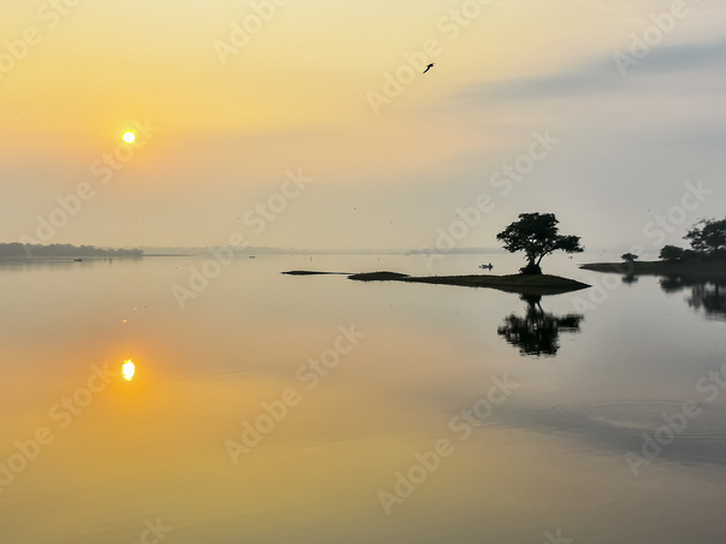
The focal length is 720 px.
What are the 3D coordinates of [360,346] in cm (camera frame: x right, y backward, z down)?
(-18, -4677, 476)

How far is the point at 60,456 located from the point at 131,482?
3813mm

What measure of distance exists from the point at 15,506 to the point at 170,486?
3.73 metres

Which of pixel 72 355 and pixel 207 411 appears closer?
pixel 207 411

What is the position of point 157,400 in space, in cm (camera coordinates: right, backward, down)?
(-851, -2998, 529)

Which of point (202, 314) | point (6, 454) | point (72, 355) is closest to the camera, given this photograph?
point (6, 454)

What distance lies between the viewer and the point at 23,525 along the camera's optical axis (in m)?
16.8

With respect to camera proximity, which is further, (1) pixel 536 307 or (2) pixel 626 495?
(1) pixel 536 307

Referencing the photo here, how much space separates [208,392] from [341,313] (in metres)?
38.3

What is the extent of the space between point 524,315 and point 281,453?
49.0 metres

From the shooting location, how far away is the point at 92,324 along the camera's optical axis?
5795cm

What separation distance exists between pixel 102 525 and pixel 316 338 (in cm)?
3322

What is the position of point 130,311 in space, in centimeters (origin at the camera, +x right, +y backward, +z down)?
(-2259, -7009, 380)

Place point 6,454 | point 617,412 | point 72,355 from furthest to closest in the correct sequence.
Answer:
point 72,355, point 617,412, point 6,454

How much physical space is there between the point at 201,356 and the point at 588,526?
28525 mm

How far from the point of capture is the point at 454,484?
19679 mm

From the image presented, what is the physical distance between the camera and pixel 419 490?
63.2 ft

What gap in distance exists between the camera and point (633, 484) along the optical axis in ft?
64.0

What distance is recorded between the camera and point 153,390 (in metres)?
32.0

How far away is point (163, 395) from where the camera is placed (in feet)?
102

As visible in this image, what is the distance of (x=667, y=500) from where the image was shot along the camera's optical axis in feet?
60.2

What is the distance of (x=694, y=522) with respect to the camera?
55.6 feet

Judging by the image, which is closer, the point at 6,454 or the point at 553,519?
the point at 553,519
